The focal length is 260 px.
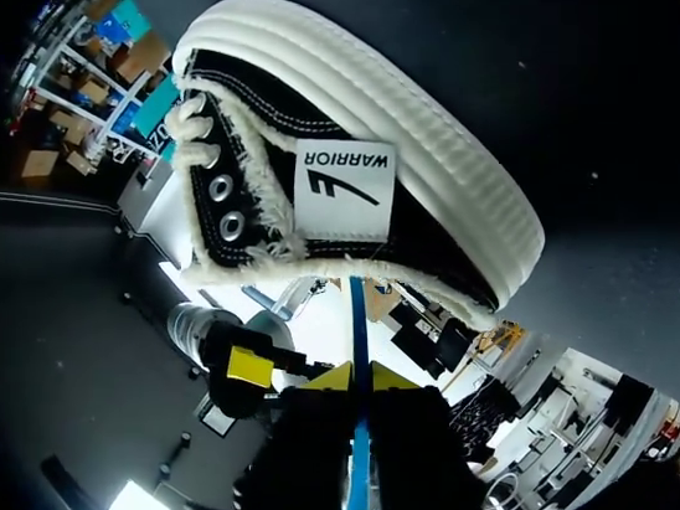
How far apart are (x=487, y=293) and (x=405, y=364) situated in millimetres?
3655

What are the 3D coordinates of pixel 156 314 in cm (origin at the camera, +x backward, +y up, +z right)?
(-258.8, -71.1, -227.9)

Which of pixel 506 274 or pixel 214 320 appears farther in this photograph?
pixel 214 320

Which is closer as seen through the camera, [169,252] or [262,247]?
[262,247]

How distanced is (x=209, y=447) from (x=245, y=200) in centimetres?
336.9

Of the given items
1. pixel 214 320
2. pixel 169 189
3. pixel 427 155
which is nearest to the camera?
pixel 427 155

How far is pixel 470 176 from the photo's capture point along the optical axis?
0.08m

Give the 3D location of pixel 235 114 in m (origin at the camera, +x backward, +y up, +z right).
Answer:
(-0.094, 0.060, -0.046)

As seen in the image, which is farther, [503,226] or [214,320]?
[214,320]

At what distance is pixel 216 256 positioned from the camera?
9.1cm

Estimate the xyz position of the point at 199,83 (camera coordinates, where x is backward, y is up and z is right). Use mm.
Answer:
(-95, 85, -71)

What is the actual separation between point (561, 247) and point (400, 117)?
8.7 cm

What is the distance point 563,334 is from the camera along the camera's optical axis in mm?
134

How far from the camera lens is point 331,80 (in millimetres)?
82

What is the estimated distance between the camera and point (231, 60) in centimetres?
8.8

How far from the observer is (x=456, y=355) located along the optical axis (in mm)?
2262

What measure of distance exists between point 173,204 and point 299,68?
142.13 inches

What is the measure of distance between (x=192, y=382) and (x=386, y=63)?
3464 mm

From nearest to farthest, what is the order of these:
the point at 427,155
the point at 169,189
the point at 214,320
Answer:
the point at 427,155
the point at 214,320
the point at 169,189

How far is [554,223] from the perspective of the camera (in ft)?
0.25

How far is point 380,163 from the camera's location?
0.09m

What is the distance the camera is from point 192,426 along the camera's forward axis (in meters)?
2.17

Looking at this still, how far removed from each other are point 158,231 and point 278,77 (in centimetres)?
363.3
